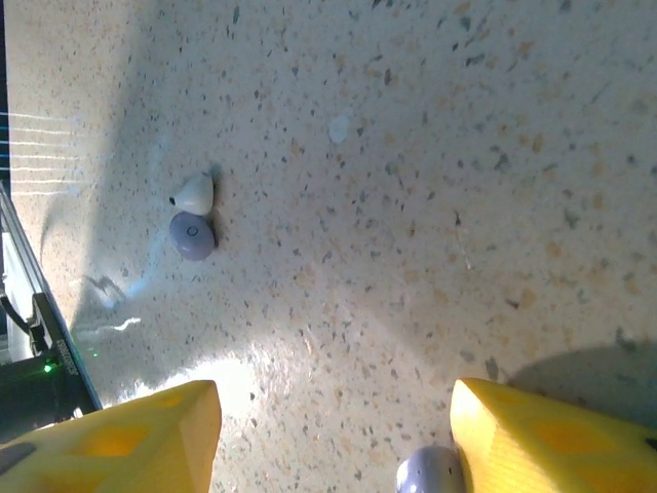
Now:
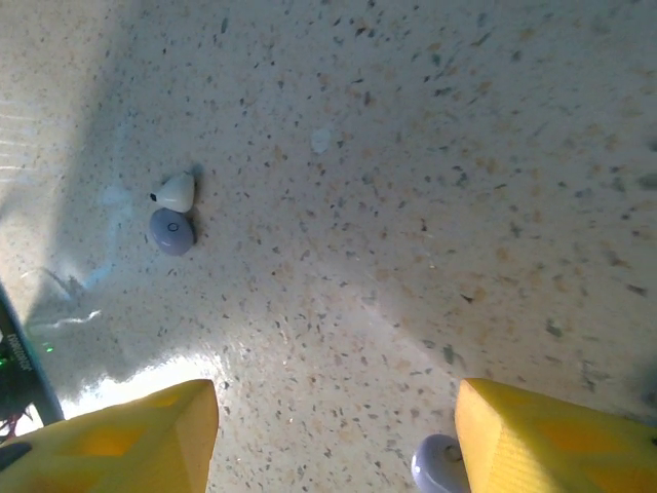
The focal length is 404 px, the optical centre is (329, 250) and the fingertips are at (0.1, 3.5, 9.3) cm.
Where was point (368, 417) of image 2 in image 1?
[400, 437]
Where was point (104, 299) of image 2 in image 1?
[136, 306]
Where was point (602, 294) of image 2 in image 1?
out of view
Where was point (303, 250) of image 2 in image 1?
[324, 251]
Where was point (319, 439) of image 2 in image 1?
[348, 458]
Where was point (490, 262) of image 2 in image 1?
[539, 259]
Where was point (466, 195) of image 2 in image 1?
[507, 181]
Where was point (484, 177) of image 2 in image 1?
[528, 157]
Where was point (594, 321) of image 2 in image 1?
out of view
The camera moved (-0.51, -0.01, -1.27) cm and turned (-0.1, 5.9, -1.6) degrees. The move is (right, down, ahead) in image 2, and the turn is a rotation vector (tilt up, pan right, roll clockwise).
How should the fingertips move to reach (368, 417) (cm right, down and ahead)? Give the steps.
In image 1: (400, 437)
Lens distortion: small
Corrected for the turn = (400, 437) rotated by (0.1, -5.9, 1.6) degrees = (353, 435)
Parallax in y = 435 - 417 = 18 px
Pixels from centre = 435 - 250 = 185 px
Depth = (focal length · move down - pixels from centre · move ahead) / parallax = (404 · (-0.01) - 185 · (-1.27)) / 18 = (-4.04 - (-234.95)) / 18 = 230.91 / 18 = 12.8 cm
Right of the camera = (x - centre x) · depth / focal length = (368 - 329) · 12.8 / 404 = 1.2 cm
Down from the camera = (y - centre y) · depth / focal length = (417 - 250) · 12.8 / 404 = 5.3 cm
From the fingertips = (right, down, depth) - fingertips = (1.2, 5.3, 12.8) - (0.1, 3.5, 9.3) = (1.1, 1.8, 3.5) cm
Between the fingers? no
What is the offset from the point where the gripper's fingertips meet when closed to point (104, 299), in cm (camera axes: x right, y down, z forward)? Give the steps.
In image 1: (136, 306)
Lens distortion: small
Corrected for the turn = (136, 306) rotated by (0.1, -5.9, 1.6) degrees = (81, 302)
Parallax in x = 81 - 104 = -23 px
Pixels from centre = 81 - 329 = -248 px
Depth = (focal length · move right - pixels from centre · move ahead) / parallax = (404 · (-0.51) - (-248) · (-1.27)) / (-23) = (-206.04 - 314.96) / (-23) = -521 / (-23) = 22.7 cm
Right of the camera ≈ -12.8 cm
Down from the camera ≈ 2.8 cm
From the fingertips = (right, down, depth) - fingertips = (-12.8, 2.8, 22.7) - (0.1, 3.5, 9.3) = (-12.9, -0.7, 13.4) cm
Between the fingers? no
